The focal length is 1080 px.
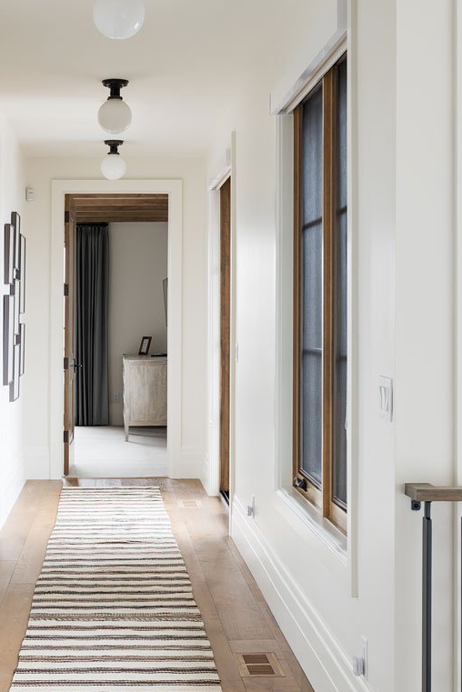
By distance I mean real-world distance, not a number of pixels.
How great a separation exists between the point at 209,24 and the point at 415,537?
7.92 feet

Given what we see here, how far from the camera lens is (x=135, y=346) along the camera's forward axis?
1180 centimetres

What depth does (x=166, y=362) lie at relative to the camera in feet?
31.9

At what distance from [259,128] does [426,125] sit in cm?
237

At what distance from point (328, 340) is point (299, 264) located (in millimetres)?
620

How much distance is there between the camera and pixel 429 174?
266 cm

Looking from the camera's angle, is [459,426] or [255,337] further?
[255,337]

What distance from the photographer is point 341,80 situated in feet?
11.9

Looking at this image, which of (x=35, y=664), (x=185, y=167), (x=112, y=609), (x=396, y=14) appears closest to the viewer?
(x=396, y=14)

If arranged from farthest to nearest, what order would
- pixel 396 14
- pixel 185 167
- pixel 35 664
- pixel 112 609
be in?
1. pixel 185 167
2. pixel 112 609
3. pixel 35 664
4. pixel 396 14

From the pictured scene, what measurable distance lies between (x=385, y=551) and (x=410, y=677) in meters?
0.30

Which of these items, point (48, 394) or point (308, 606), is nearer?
point (308, 606)

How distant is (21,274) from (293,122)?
3324 mm

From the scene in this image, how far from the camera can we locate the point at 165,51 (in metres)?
4.69

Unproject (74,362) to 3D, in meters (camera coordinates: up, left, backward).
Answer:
(-0.17, 1.66, -11.31)

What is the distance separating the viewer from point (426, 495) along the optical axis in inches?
103

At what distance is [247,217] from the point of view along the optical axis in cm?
536

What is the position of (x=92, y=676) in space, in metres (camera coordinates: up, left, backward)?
(-1.12, 0.48, -3.71)

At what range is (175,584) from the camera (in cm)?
497

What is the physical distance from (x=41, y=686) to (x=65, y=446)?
15.0ft

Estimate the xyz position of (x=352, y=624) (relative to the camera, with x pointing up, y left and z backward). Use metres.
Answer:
(-0.79, -0.34, -3.16)

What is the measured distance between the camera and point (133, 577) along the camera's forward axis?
506 cm

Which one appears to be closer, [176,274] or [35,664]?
[35,664]
